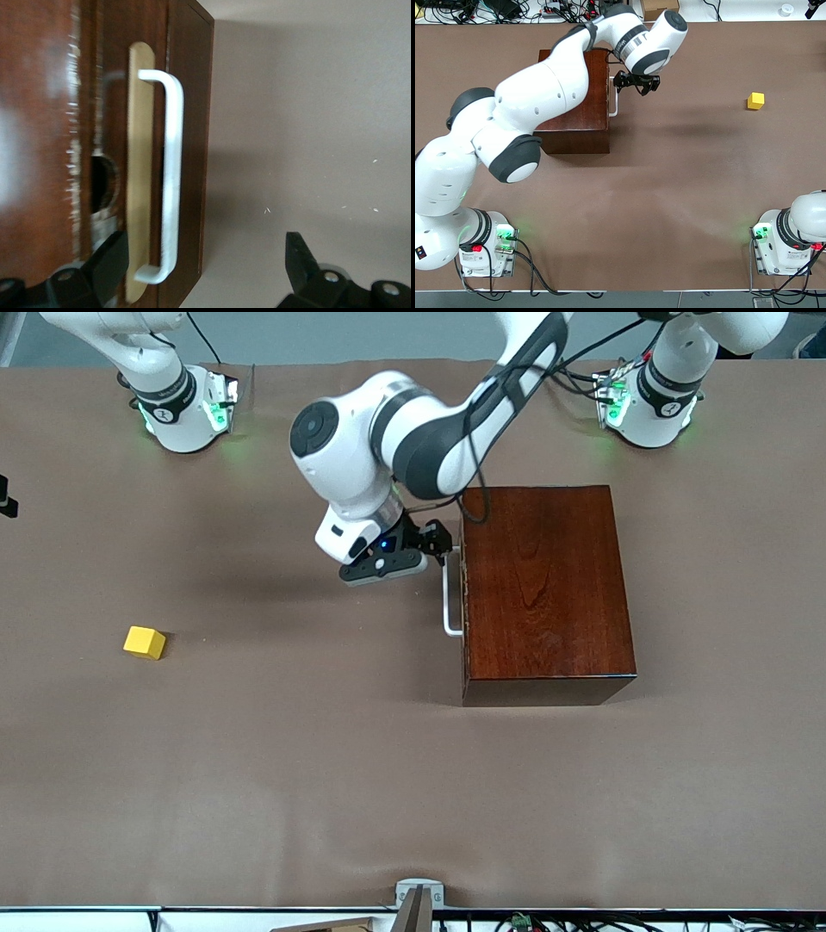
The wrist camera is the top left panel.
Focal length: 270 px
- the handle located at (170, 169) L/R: left
